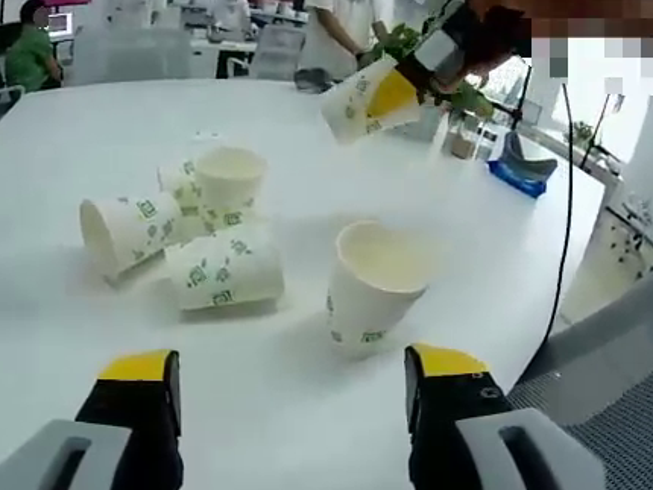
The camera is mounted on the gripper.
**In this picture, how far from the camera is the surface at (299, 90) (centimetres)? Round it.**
107 centimetres

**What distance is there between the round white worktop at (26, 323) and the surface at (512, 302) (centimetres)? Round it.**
50 centimetres

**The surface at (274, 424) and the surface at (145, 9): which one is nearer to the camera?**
the surface at (274, 424)

